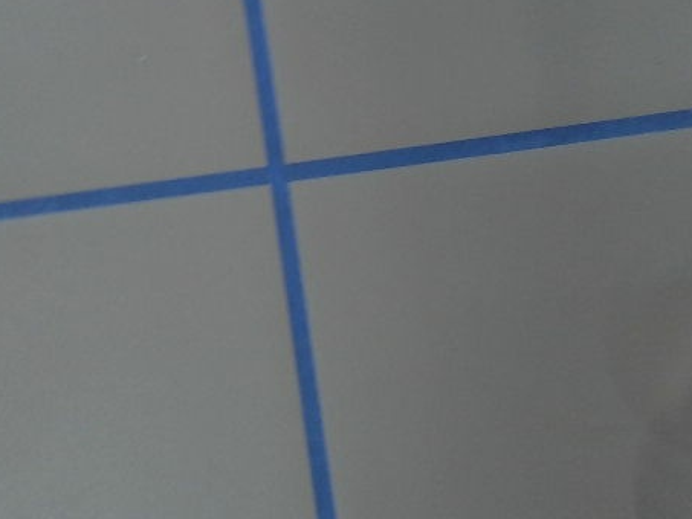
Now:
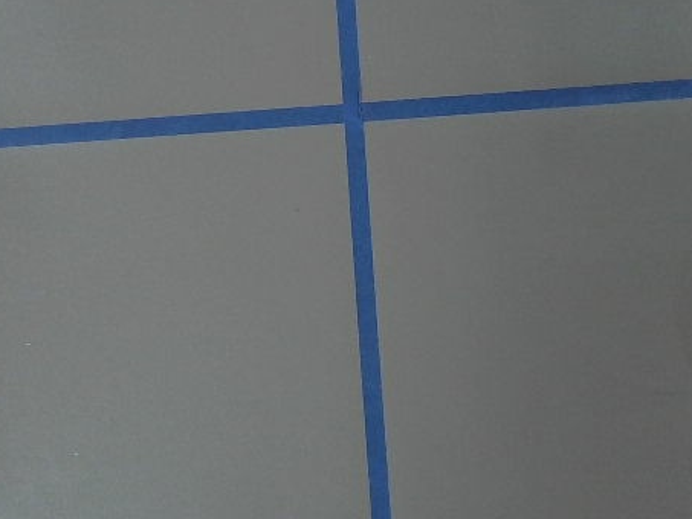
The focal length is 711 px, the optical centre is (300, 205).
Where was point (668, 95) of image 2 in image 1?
[581, 136]
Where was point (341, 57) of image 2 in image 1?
[263, 121]
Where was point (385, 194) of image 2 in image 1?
[314, 251]
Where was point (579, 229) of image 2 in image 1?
[505, 273]
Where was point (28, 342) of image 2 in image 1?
out of view
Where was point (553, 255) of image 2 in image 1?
[481, 300]
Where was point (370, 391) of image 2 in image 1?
[313, 446]
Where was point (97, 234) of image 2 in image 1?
[37, 309]
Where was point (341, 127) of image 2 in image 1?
[267, 188]
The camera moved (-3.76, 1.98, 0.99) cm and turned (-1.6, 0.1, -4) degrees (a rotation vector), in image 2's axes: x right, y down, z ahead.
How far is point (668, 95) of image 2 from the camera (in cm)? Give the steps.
Match in image 1: (581, 136)
Lens distortion: small
Corrected for the turn = (581, 136) rotated by (1.6, -0.1, 4) degrees = (585, 136)
Parallax in x = 585 - 668 = -83 px
Pixels from centre = 585 - 300 = 285 px
Depth = (focal length * move right - pixels from centre * move ahead) / parallax = (711 * (-3.76) - 285 * 0.99) / (-83) = (-2673.36 - 282.15) / (-83) = -2955.51 / (-83) = 35.6 cm
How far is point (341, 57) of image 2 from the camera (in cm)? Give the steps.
Match in image 1: (263, 121)
Lens distortion: small
Corrected for the turn = (263, 121) rotated by (1.6, -0.1, 4) degrees = (268, 98)
Parallax in x = 268 - 341 = -73 px
Pixels from centre = 268 - 300 = -32 px
Depth = (focal length * move right - pixels from centre * move ahead) / parallax = (711 * (-3.76) - (-32) * 0.99) / (-73) = (-2673.36 - (-31.68)) / (-73) = -2641.68 / (-73) = 36.2 cm
